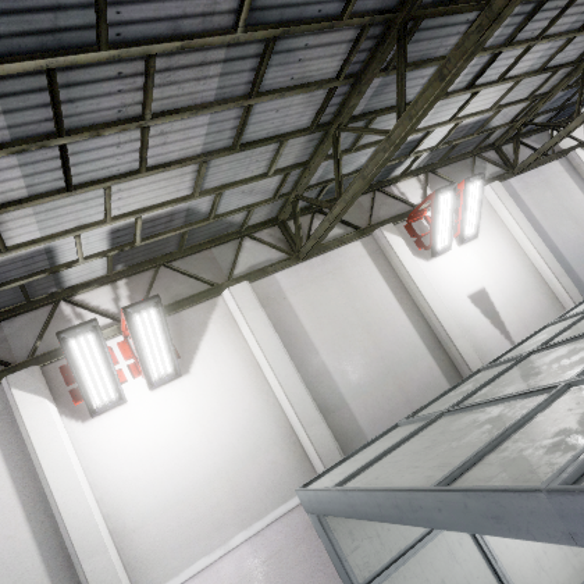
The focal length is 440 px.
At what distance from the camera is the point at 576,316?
27.4 feet

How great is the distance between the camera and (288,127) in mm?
6867

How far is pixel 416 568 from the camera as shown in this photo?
591 cm

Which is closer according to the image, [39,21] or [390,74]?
[39,21]

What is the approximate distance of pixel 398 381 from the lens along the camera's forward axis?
30.3 feet

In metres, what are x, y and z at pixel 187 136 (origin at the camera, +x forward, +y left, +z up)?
(5.75, 1.38, 2.00)

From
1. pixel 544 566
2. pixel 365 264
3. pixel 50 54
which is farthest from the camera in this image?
pixel 365 264

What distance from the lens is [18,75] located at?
3.76 metres

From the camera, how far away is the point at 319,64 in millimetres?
5930

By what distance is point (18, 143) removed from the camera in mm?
4316

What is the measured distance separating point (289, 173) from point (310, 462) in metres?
5.21

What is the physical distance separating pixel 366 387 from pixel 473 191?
5406 mm

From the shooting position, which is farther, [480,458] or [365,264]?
[365,264]

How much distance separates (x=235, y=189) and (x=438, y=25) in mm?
3795

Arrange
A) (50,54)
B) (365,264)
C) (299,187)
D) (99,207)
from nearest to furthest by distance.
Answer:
(50,54), (99,207), (299,187), (365,264)

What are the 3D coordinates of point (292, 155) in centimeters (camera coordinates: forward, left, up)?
(772, 2, 232)

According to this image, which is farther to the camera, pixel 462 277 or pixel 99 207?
pixel 462 277

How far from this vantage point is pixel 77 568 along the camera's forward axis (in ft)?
19.5

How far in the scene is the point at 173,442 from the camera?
7.22 meters

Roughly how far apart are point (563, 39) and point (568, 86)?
10.9 ft

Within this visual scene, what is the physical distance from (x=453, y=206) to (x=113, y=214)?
759 cm

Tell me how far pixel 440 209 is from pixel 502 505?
8.29 metres

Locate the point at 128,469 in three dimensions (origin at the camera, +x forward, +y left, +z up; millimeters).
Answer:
(6823, 2631, -2849)
